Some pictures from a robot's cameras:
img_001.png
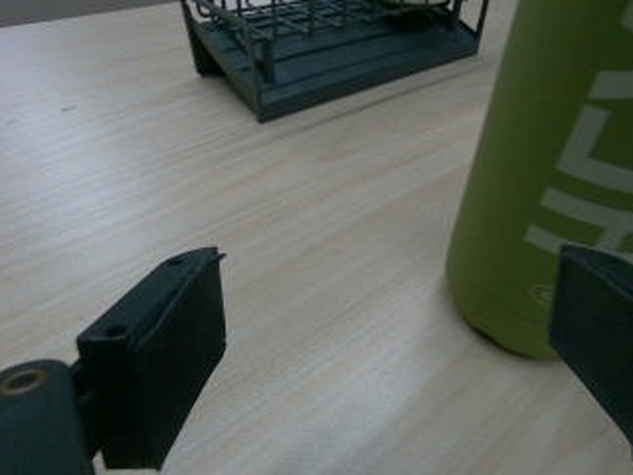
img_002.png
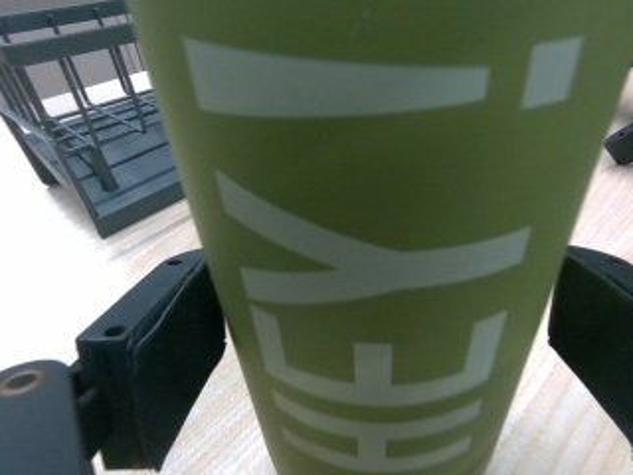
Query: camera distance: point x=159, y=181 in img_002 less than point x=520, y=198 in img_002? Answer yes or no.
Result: no
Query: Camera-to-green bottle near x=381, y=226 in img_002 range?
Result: 4.9 centimetres
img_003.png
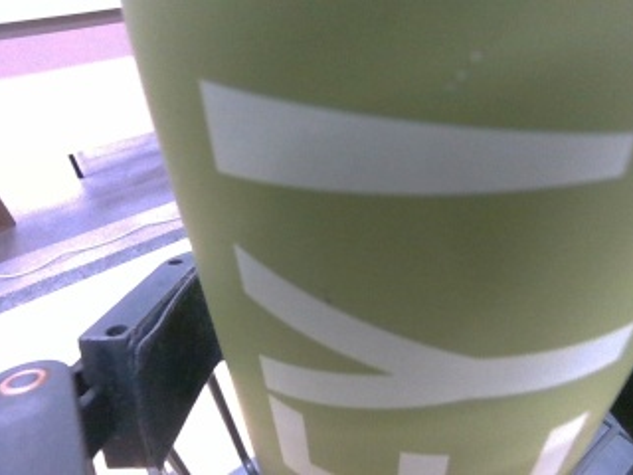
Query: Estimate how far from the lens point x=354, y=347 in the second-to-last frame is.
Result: 6.2 centimetres
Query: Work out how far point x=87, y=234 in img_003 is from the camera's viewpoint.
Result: 167.1 centimetres
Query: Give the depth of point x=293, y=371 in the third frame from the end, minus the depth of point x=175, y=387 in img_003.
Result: 7.7 centimetres
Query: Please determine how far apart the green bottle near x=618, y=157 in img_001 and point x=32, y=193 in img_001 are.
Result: 25.5 centimetres
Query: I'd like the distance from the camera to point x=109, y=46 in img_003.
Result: 125.2 centimetres
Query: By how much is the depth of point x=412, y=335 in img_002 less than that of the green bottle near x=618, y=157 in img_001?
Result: 3.3 centimetres
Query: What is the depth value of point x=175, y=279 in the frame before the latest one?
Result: 8.2 centimetres
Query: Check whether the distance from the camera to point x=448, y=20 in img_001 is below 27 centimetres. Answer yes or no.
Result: no
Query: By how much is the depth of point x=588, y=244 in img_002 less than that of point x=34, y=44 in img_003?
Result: 96.5 centimetres
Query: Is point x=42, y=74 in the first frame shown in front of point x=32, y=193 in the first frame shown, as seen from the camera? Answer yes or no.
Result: no
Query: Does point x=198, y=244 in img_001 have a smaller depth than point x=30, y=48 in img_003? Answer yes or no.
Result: yes
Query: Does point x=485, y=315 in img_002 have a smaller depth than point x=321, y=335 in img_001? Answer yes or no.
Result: yes
